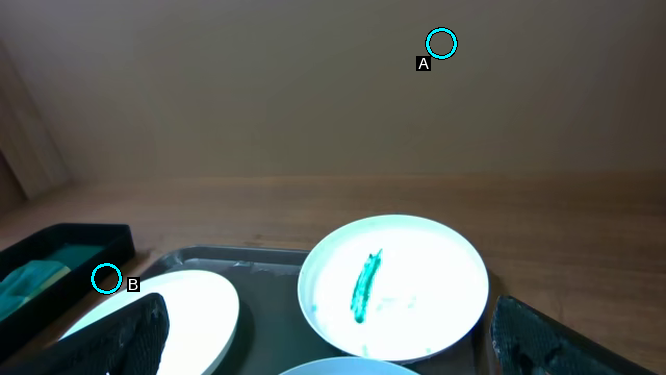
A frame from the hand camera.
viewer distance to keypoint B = 18 in
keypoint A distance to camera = 20 in
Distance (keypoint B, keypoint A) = 23 in
